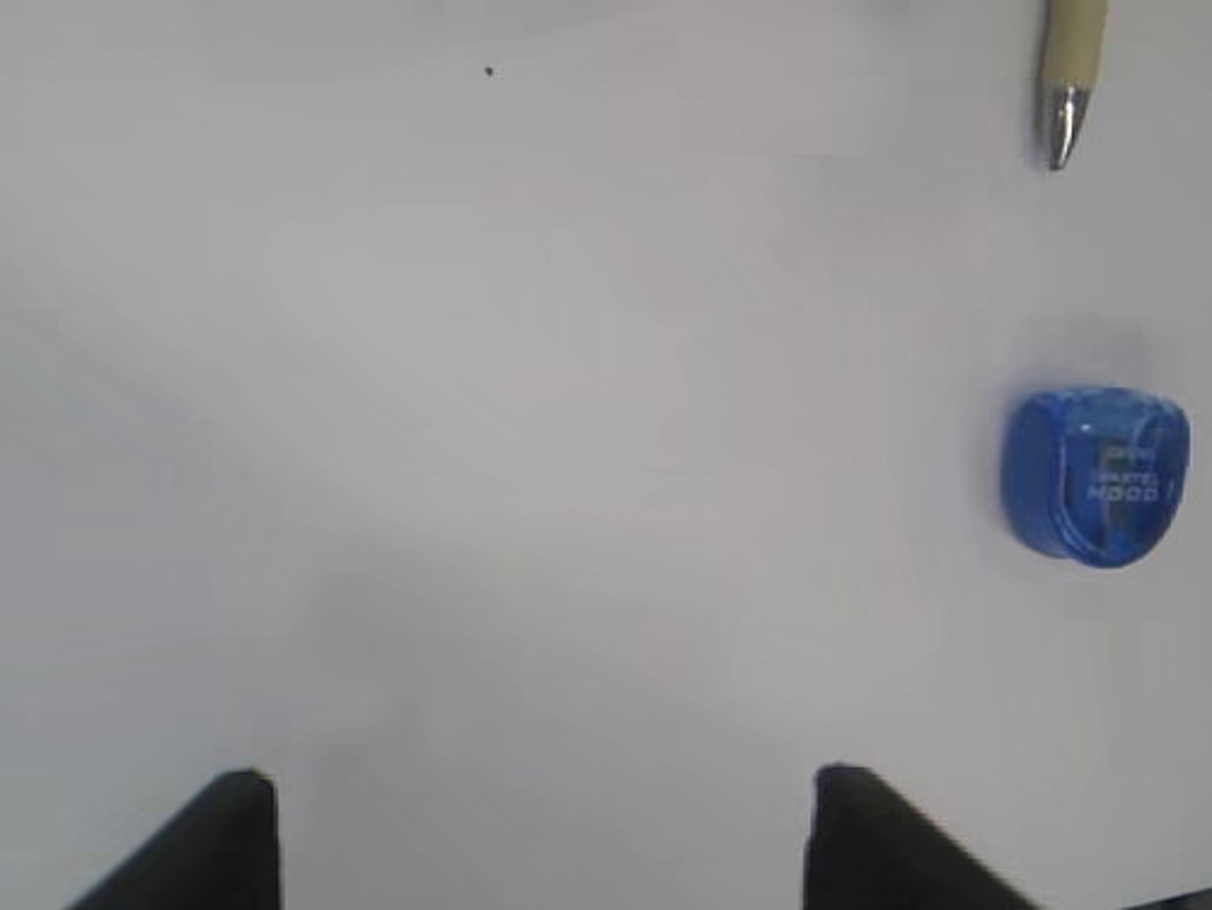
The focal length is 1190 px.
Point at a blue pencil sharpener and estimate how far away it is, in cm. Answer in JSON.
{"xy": [1094, 465], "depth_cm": 26.2}
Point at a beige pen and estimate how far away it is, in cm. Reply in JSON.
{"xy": [1072, 47], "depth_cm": 25.7}
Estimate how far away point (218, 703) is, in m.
0.248
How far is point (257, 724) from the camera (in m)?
0.250
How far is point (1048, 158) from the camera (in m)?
0.267
